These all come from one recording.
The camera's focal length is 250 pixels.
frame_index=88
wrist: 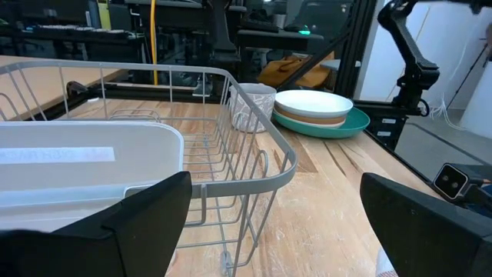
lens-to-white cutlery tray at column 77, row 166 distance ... 16.0 cm
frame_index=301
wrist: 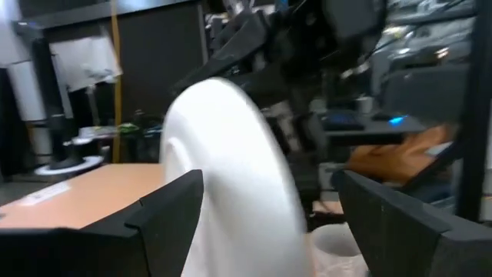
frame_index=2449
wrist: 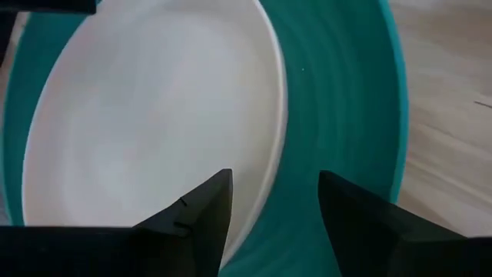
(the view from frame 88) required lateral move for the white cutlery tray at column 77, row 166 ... left
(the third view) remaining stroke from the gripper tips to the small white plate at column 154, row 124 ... 5.9 cm
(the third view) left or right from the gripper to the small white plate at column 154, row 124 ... left
